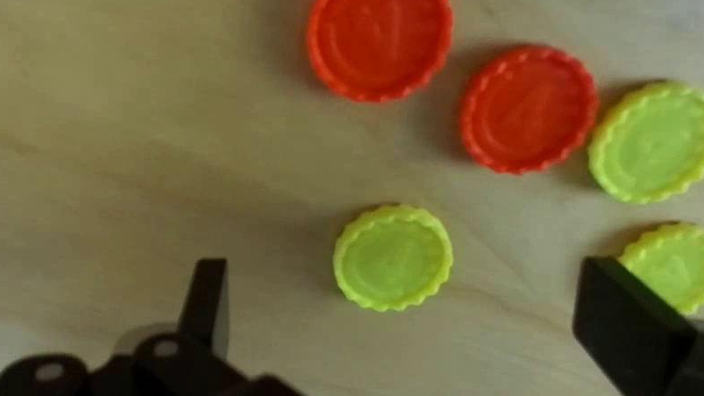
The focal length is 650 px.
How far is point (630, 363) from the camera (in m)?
0.14
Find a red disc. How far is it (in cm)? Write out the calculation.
Pixel: (381, 24)
Edges: (316, 2), (444, 58)
Apparent size = sqrt((444 - 316)^2 + (58 - 2)^2) = 140 px
Actual size ≈ 3.1 cm
Depth = focal length * actual size / apparent size = 650 * 3.1 / 140 = 14.4 cm
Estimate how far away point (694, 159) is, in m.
0.17
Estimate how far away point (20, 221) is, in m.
0.17
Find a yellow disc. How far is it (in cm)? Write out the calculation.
Pixel: (392, 259)
Edges: (333, 258), (452, 258)
Apparent size = 452 - 333 = 119 px
Actual size ≈ 3.2 cm
Depth = focal length * actual size / apparent size = 650 * 3.2 / 119 = 17.5 cm
